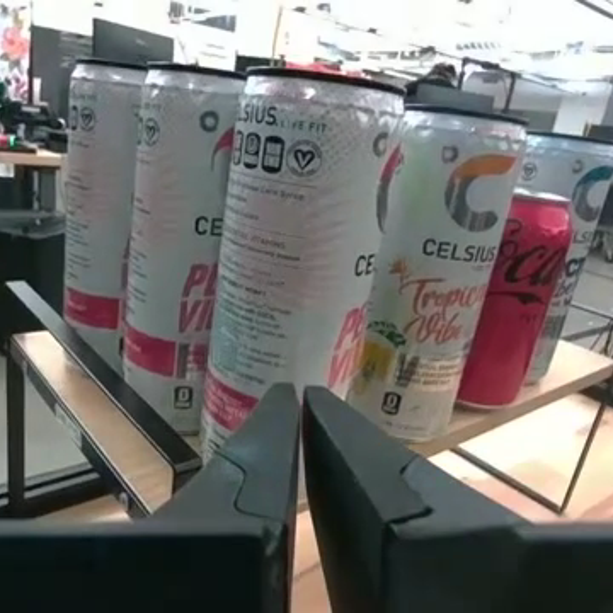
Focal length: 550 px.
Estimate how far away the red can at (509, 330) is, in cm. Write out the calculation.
Actual span ≈ 11.9 cm
Endpoints: (488, 407), (549, 194)
Span in pixels = √((549 − 488)² + (407 − 194)²) = 222 px
Depth = focal length × actual span ÷ span in pixels = 550 × 11.9 ÷ 222 = 29.5 cm
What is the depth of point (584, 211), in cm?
32.2
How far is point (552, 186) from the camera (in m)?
0.320
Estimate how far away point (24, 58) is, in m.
4.091
